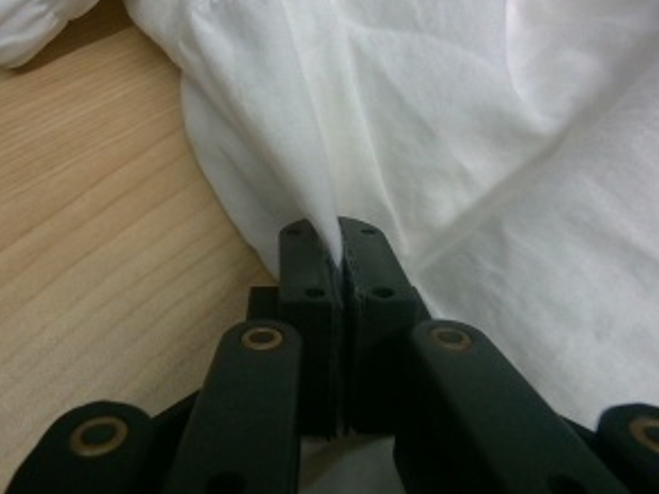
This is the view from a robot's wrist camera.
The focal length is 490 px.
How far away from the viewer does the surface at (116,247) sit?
about 11.3 centimeters
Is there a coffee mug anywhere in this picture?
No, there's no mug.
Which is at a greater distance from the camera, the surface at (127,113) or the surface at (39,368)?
the surface at (127,113)
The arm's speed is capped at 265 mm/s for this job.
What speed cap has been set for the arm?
265 mm/s
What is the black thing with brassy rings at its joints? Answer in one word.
Gripper
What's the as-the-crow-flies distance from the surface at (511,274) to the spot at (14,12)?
about 14.0 centimeters
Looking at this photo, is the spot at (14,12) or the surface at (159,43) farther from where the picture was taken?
the surface at (159,43)
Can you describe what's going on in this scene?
A black robotic gripper is pinching a fold of white fabric between its two fingers. The rumpled cloth spreads across the upper and right parts of the view, and a light wood-grain surface shows on the left.
